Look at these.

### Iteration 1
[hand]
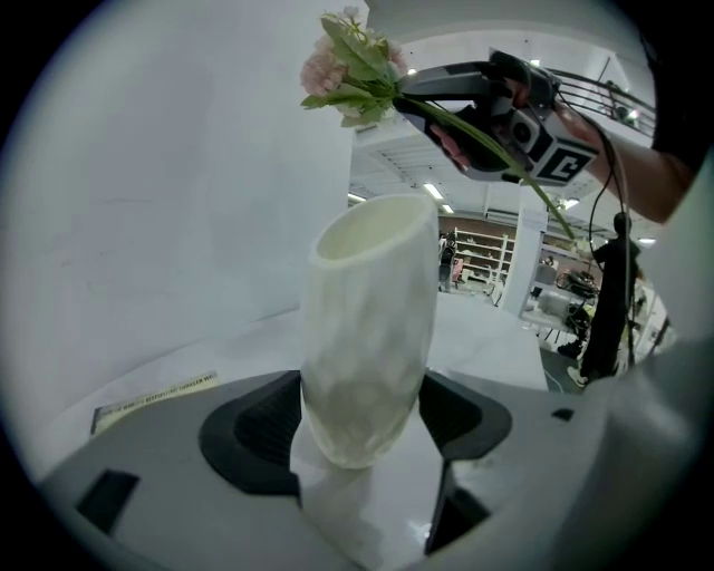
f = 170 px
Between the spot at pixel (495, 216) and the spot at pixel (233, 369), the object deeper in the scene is the spot at pixel (495, 216).
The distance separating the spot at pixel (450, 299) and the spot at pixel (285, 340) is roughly 0.582 m.
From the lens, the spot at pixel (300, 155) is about 0.305 m away.
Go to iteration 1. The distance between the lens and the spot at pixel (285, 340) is 0.276 m.

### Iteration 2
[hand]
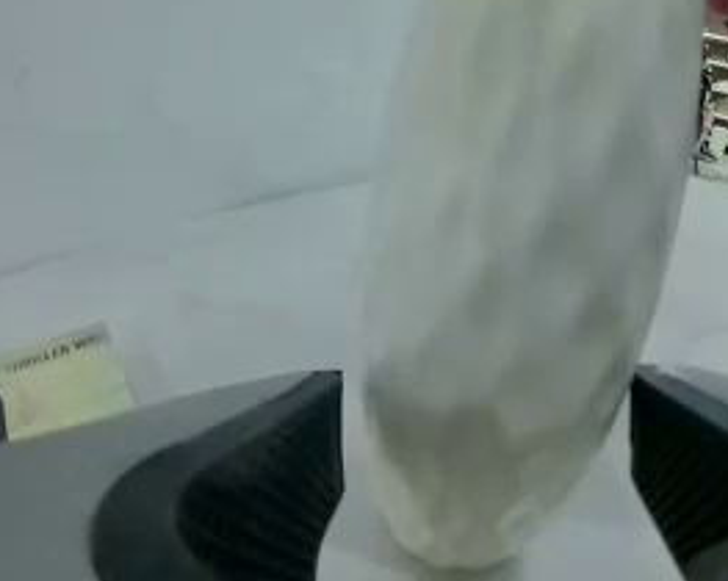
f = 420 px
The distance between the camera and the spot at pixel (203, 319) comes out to 0.250 m.

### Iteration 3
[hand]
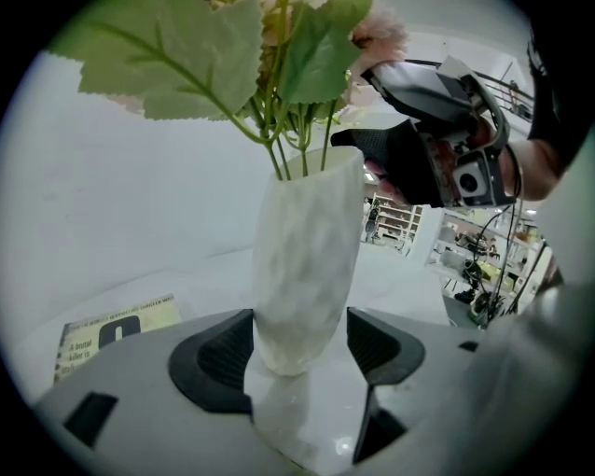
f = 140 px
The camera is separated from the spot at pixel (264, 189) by 0.411 m.
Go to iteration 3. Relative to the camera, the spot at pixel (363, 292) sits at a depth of 0.265 m.
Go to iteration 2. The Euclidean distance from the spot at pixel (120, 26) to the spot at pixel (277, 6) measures 0.125 m.
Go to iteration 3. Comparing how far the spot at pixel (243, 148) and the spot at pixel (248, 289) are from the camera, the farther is the spot at pixel (243, 148).
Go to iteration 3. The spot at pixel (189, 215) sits 0.260 m from the camera.
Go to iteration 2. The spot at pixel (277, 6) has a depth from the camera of 0.296 m.
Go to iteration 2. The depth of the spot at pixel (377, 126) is 0.433 m.
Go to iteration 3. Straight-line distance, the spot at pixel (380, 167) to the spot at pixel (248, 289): 0.260 m.
